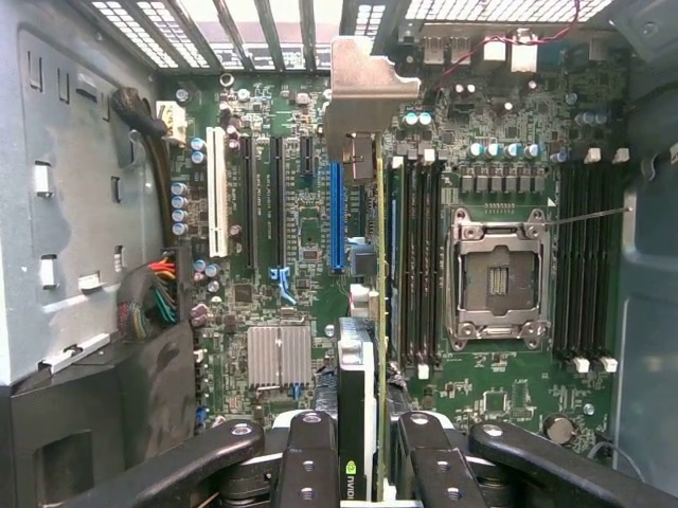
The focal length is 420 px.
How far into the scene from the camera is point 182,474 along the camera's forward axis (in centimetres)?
8.2

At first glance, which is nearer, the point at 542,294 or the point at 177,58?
the point at 177,58

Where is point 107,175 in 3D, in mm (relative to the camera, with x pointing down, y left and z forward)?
(-45, 123, 221)

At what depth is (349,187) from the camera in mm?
292

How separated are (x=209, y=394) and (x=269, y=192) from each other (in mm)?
153

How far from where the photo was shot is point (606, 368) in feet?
0.958

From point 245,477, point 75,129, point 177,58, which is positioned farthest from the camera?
point 177,58

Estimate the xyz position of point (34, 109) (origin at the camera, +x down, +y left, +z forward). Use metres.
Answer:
(-0.060, 0.122, 0.166)

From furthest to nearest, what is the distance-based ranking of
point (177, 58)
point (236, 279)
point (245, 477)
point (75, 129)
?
1. point (236, 279)
2. point (177, 58)
3. point (75, 129)
4. point (245, 477)

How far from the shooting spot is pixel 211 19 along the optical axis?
0.208 meters

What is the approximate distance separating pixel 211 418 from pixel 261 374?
0.171ft

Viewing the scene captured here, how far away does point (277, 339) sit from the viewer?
0.297 m

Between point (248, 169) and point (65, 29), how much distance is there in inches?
4.95

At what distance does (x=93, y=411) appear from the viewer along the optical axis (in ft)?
0.567

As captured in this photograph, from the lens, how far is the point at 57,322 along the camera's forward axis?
0.178 meters

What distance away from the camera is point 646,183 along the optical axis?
282 mm

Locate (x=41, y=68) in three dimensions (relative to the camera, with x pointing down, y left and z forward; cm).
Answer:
(-7.9, 12.2, 17.0)

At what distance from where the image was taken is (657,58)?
240 millimetres

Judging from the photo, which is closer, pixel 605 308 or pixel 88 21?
pixel 88 21

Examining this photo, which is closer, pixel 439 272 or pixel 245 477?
pixel 245 477

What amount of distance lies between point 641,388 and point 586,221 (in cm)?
12.2

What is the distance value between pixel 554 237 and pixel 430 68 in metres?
0.149

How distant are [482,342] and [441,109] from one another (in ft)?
0.557
